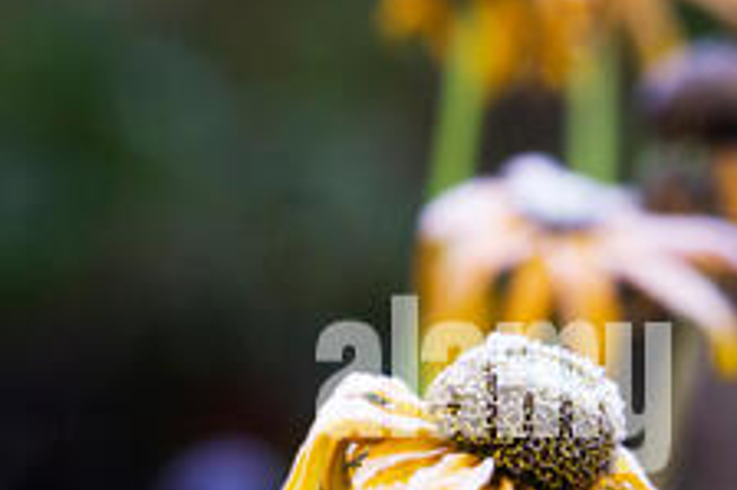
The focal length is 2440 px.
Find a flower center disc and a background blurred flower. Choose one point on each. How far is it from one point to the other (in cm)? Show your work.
Flower center disc: pixel (531, 412), depth: about 25.2 cm
Background blurred flower: pixel (580, 258), depth: about 34.8 cm
Gap across the image: about 2.4 cm
Depth gap = 34.8 - 25.2 = 9.6 cm
Straight-line distance = sqrt(gap across the image^2 + depth gap^2) = sqrt(2.4^2 + 9.6^2) = 9.9 cm
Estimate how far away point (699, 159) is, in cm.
41.0
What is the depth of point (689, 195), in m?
0.405
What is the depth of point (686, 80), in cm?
39.8
